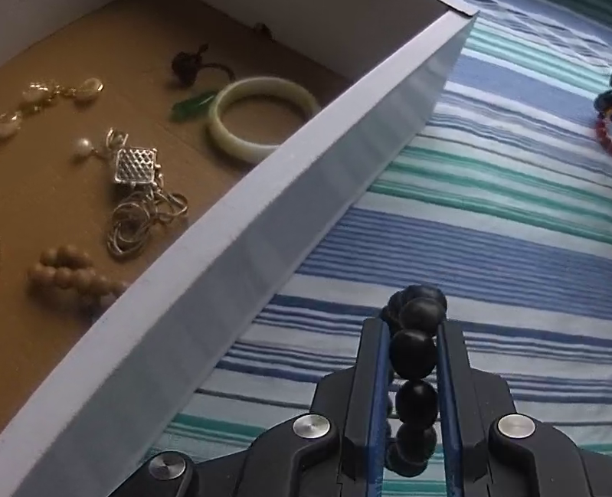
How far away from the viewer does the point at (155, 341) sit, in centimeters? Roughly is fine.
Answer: The point at (155, 341) lies at roughly 15 centimeters from the camera.
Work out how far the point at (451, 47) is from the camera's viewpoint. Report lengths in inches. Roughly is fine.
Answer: From where the picture was taken, the point at (451, 47) is about 10 inches away.
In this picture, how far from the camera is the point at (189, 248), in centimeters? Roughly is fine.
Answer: The point at (189, 248) sits 15 centimeters from the camera.
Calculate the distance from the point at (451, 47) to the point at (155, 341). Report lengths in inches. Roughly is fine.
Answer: The real-world distance between the point at (451, 47) and the point at (155, 341) is approximately 9 inches.
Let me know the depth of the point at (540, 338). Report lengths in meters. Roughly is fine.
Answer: From the lens, the point at (540, 338) is about 0.26 meters away.
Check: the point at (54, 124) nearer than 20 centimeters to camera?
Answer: nope
